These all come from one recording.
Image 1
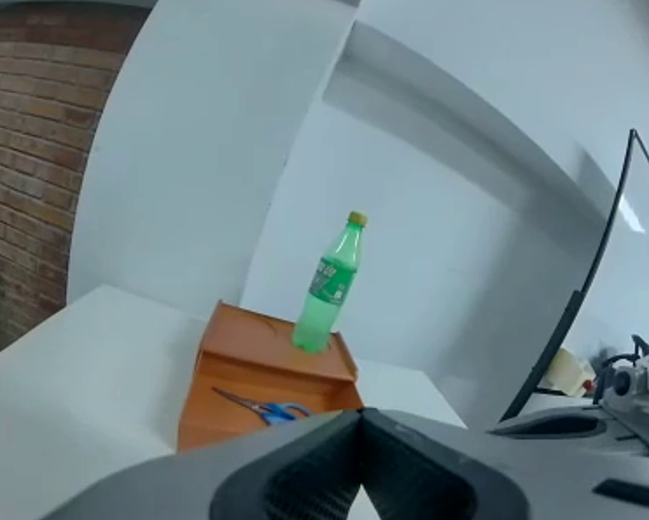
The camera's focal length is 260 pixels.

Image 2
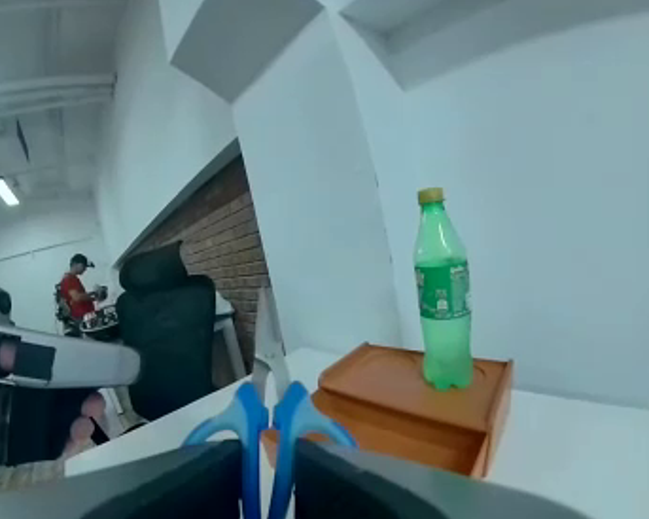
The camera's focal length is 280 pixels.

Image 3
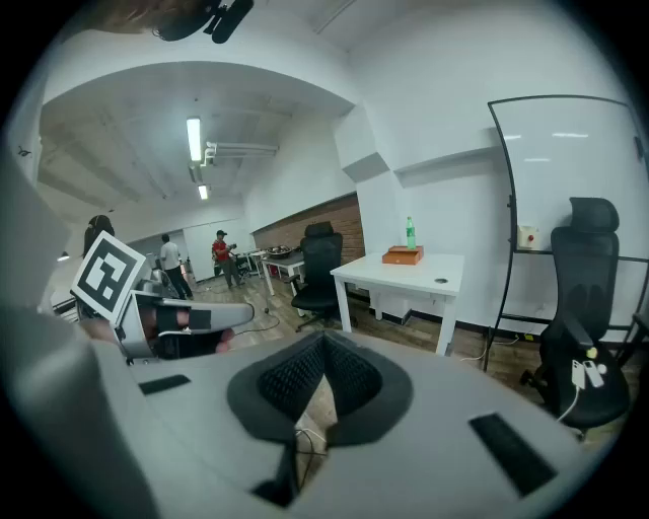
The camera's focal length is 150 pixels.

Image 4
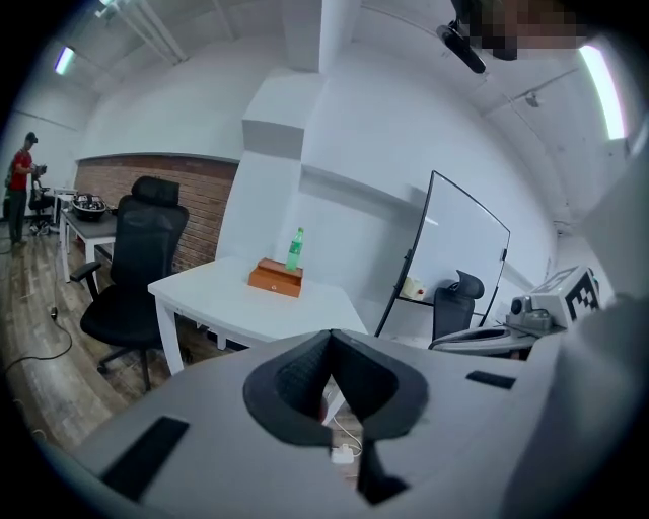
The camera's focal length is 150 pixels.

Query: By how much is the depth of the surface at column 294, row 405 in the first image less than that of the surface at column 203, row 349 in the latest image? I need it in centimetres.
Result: 52.1 cm
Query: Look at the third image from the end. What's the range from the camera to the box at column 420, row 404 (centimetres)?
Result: roughly 31.0 cm
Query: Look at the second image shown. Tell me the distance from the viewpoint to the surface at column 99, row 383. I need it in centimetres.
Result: roughly 12.4 cm
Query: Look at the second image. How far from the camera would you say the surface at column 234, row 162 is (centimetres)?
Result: roughly 114.6 cm
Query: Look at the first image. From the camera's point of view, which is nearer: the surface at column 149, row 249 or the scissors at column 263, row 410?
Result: the scissors at column 263, row 410
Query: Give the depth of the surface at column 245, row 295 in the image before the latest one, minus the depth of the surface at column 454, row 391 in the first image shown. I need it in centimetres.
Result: 204.1 cm
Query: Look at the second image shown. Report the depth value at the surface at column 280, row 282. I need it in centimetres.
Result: roughly 77.3 cm
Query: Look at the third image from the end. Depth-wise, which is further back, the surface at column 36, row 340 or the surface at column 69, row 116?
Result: the surface at column 69, row 116
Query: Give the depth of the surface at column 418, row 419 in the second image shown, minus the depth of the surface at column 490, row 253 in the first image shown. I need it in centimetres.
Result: -49.4 cm
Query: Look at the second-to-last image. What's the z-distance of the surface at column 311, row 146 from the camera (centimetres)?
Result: roughly 184.7 cm
